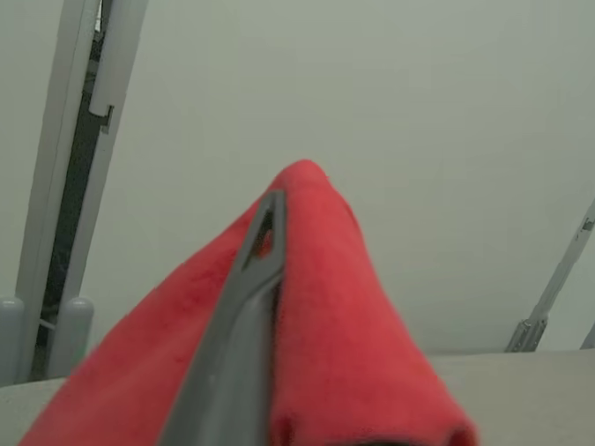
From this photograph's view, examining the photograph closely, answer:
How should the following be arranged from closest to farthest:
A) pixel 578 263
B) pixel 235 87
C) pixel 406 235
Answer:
pixel 235 87 → pixel 406 235 → pixel 578 263

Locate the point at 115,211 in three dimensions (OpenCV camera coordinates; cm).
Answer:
(-22.6, -1.4, 53.3)

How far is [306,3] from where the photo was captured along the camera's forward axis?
1.662 feet

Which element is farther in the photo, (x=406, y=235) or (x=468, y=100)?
(x=406, y=235)

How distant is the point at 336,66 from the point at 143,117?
260mm

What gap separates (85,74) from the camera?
444 mm

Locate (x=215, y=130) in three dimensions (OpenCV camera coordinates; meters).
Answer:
(-0.104, -0.118, 0.537)

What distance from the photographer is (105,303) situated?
59.2cm

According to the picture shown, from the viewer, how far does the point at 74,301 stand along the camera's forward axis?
1.856ft

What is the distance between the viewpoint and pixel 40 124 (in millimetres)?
449

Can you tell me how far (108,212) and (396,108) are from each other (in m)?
0.433

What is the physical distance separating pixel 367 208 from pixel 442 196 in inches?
6.74

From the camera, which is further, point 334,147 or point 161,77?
point 334,147

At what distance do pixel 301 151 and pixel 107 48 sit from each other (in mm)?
280

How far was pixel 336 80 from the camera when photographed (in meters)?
0.578

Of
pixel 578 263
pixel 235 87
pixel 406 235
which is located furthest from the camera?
pixel 578 263

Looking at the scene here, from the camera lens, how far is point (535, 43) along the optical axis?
0.709 m

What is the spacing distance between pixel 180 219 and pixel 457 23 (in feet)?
1.630

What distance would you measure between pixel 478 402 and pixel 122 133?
1.542 feet

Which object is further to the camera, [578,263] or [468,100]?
[578,263]

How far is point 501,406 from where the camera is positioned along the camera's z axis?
42.8 cm

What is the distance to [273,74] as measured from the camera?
0.535 m

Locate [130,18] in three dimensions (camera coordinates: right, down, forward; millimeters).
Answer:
(-177, -216, 433)
